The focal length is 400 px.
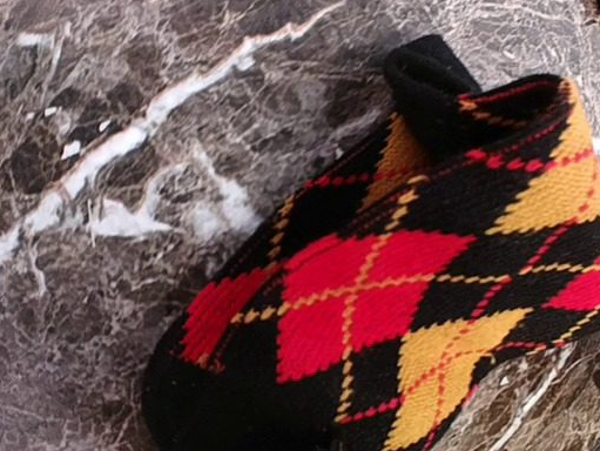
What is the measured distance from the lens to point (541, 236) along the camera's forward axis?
73 mm

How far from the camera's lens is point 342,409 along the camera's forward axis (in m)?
0.09

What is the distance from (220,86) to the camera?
9.9cm

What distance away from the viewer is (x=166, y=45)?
94mm

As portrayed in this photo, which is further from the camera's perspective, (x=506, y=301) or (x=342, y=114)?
(x=342, y=114)

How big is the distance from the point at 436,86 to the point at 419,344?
0.07m

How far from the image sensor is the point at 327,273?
0.269ft

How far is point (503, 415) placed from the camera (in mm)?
135

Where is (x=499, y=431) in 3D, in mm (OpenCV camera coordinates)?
(81, 83, 135)

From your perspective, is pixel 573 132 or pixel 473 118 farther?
pixel 473 118

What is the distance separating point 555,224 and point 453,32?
3.29 inches

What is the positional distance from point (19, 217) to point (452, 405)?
0.13 metres

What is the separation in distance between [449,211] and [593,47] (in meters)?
0.17

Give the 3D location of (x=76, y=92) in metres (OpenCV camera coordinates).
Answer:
(-0.056, -0.034, 0.087)

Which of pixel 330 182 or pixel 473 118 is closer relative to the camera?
pixel 473 118

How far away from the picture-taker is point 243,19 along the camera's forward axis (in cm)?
10.0

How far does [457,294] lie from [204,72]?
83 mm

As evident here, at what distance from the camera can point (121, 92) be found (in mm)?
91

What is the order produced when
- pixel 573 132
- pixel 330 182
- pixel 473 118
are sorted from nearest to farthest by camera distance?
pixel 573 132, pixel 473 118, pixel 330 182

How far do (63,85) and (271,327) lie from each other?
0.257 ft

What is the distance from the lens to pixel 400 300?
86 mm

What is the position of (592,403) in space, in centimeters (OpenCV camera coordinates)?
(15.4, 9.3, 15.9)

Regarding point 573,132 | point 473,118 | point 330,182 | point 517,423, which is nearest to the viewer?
point 573,132
